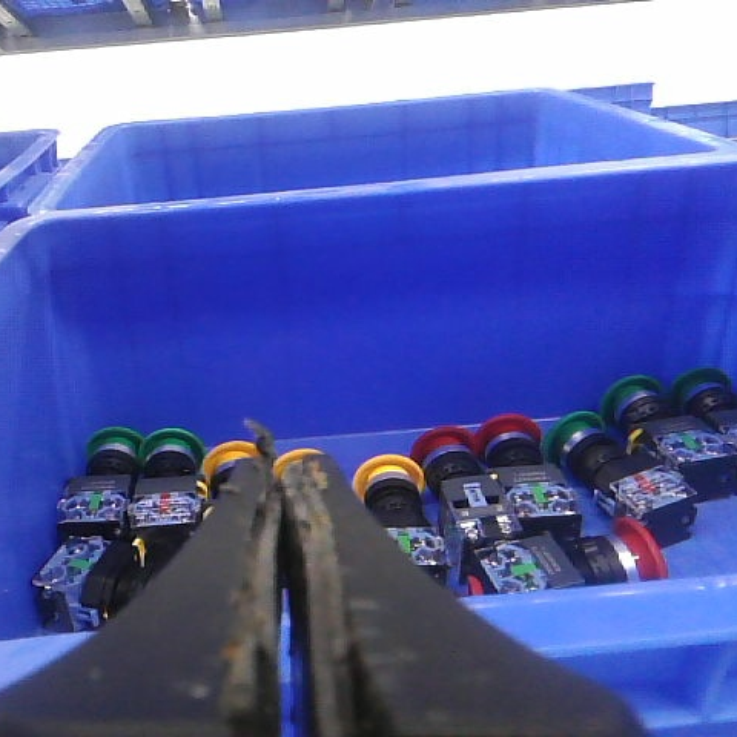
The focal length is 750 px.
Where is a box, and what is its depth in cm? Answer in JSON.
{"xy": [532, 129], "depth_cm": 72.3}
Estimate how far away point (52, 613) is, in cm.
34.5
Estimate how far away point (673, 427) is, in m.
0.417
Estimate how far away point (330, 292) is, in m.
0.434
